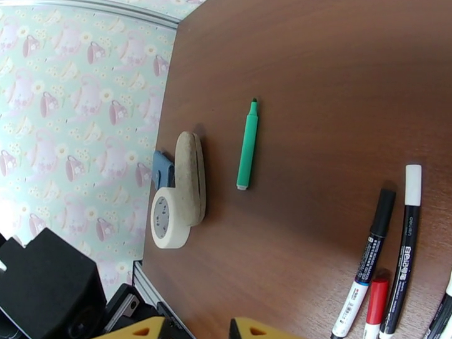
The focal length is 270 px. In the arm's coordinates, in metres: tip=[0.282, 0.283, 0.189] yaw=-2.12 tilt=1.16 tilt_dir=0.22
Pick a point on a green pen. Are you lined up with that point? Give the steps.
Green pen: at (247, 146)
Going straight down, the gripper lands at: (379, 273)
Offset right in the picture ≈ -0.150 m
Offset up in the picture ≈ 0.163 m
Picture right, in the arm's axes = (cos(yaw), sin(yaw)) = (cos(-2.12), sin(-2.12)) = (-0.522, -0.853)
Picture up, in the arm's axes = (-sin(yaw), cos(yaw)) = (0.853, -0.522)
Move = offset right × picture right + offset up × picture up = -0.150 × (-0.522, -0.853) + 0.163 × (0.853, -0.522) = (0.217, 0.043) m
New position = tip + move = (0.282, 0.283) + (0.217, 0.043) = (0.499, 0.326) m
Distance to move = √(0.217² + 0.043²) = 0.221 m
Lined up (within 0.02 m)? 0.221 ≥ 0.02, so no
